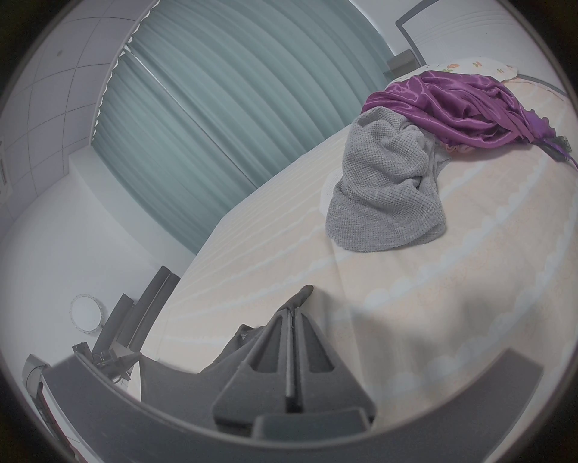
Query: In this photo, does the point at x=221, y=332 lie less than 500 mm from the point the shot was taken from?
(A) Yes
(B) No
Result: (A)
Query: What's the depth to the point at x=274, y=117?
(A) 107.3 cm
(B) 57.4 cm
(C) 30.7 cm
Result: (A)
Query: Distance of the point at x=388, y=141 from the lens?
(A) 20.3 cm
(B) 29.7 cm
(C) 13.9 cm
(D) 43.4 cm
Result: (C)
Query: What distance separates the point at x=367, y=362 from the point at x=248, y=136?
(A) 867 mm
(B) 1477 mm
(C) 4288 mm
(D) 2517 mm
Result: (B)
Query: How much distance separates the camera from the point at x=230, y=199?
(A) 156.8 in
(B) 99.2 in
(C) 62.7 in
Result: (C)
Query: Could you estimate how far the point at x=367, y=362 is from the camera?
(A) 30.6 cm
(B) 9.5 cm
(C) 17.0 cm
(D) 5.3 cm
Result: (B)
